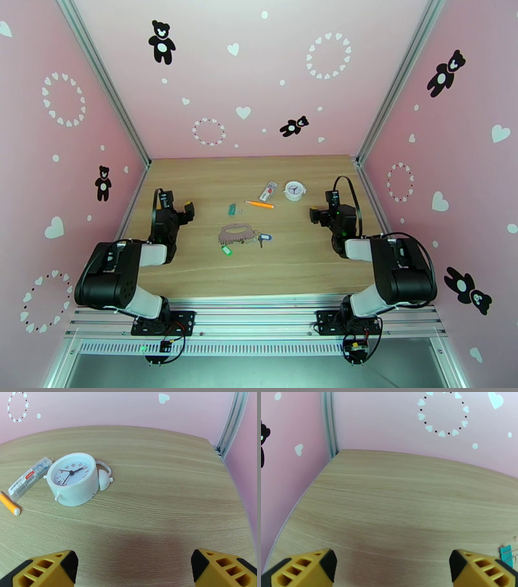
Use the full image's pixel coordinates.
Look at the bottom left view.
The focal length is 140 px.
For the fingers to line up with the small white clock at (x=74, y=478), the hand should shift 0.09 m to the left.
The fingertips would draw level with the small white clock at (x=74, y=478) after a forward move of 0.12 m.
